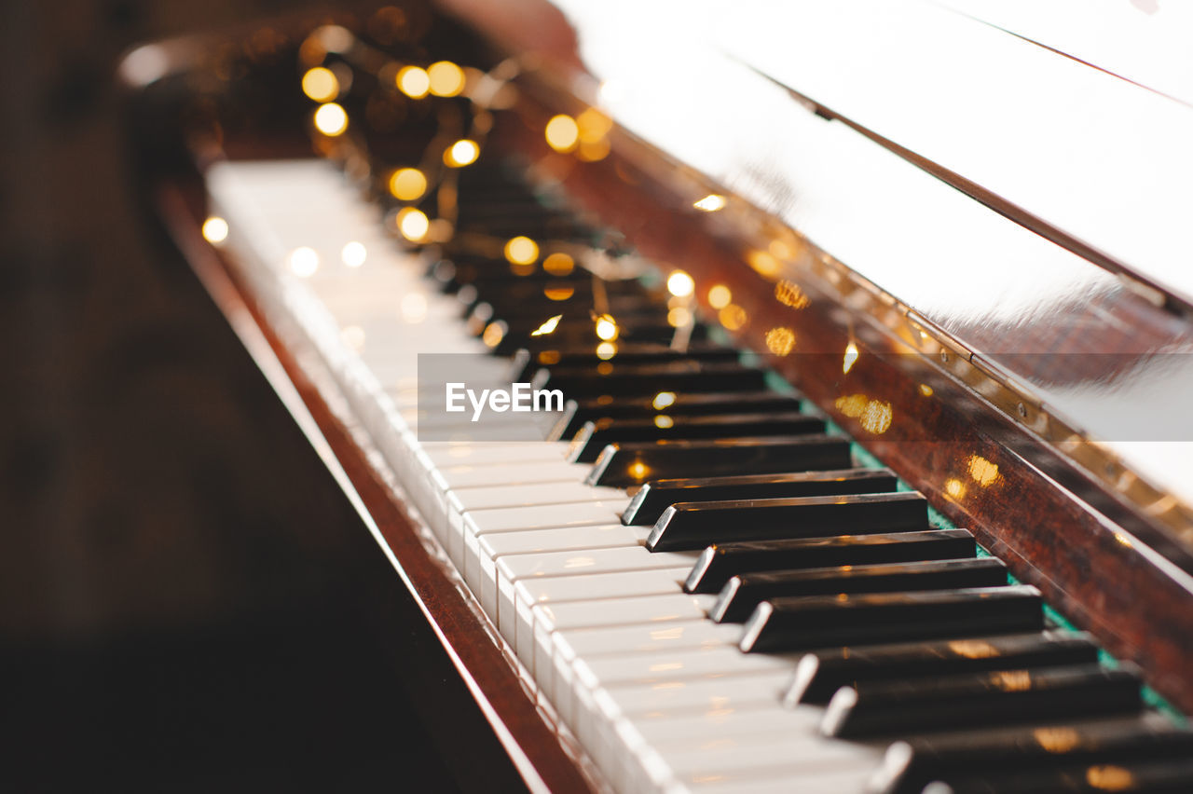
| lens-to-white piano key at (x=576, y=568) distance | 45 cm |
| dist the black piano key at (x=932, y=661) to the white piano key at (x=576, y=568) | 10 cm |
